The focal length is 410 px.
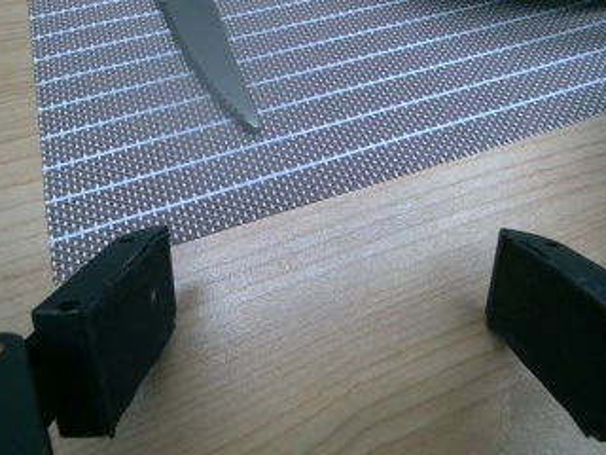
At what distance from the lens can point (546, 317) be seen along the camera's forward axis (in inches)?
2.92

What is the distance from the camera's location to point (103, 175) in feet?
0.390

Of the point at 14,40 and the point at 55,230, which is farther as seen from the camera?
the point at 14,40

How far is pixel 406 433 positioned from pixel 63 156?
12.0 cm

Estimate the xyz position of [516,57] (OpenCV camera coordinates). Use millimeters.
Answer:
(76, -61, 148)

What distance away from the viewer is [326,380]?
0.093m

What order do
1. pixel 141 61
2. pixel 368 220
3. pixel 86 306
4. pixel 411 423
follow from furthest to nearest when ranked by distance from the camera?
pixel 141 61
pixel 368 220
pixel 411 423
pixel 86 306

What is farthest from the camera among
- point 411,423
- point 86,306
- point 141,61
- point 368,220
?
point 141,61

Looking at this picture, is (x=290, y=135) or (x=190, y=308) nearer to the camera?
(x=190, y=308)

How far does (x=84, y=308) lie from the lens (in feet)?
0.195

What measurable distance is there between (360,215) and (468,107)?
0.185ft

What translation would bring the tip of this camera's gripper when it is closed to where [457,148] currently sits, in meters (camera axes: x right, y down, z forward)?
(0.041, -0.032, 0.013)

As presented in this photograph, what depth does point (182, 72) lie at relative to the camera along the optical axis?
140 millimetres

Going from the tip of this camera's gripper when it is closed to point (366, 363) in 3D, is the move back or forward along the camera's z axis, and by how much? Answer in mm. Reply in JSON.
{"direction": "back", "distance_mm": 18}

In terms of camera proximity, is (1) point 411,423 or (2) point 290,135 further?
(2) point 290,135

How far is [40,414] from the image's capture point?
48 mm

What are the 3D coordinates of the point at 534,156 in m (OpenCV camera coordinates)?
(0.071, -0.022, 0.127)

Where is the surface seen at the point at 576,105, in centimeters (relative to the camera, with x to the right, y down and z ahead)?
(9.0, -4.0, 13.7)

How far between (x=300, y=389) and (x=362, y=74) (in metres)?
0.104

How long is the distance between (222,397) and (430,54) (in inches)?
5.16

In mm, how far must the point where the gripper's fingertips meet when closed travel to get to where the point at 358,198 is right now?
19

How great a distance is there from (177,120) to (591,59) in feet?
0.481

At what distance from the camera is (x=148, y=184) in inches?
4.63

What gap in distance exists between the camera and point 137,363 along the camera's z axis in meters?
0.073

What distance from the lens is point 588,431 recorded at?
0.215 ft

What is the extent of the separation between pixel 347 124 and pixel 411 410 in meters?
0.084

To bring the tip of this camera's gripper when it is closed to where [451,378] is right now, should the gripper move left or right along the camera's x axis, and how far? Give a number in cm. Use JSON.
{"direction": "right", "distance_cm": 2.7}
